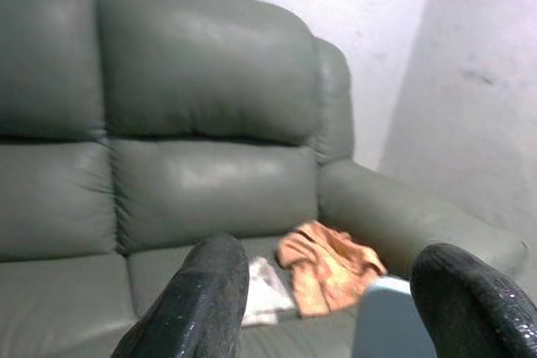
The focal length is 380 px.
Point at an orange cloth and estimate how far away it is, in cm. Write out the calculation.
Pixel: (329, 268)
Endpoints: (291, 279), (369, 247)
Size in the image = √((369 − 291)² + (279 − 247)²) = 84 px
Real size ≈ 20.0 cm
Depth = focal length × real size / size in the image = 380 × 20.0 / 84 = 90.5 cm
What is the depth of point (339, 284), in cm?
83.8
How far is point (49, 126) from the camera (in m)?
0.83
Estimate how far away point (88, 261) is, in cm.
83.5
